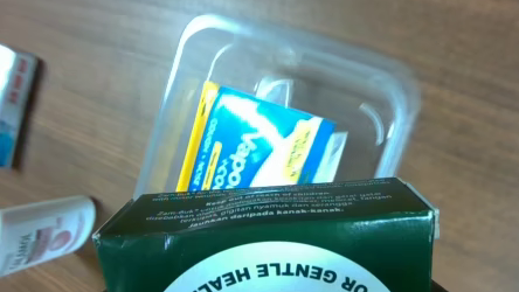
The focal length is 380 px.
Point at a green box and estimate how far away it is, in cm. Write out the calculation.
Pixel: (270, 272)
Opposite edges: (105, 273), (431, 268)
Size in pixels = sqrt((431 - 105)^2 + (273 - 268)^2) = 326 px
Real size ≈ 6.1 cm
Distance = focal length * real size / size in pixels = 380 * 6.1 / 326 = 7.1 cm
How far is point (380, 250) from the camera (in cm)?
6.9
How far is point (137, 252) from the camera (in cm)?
6.9
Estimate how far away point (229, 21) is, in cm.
30.9
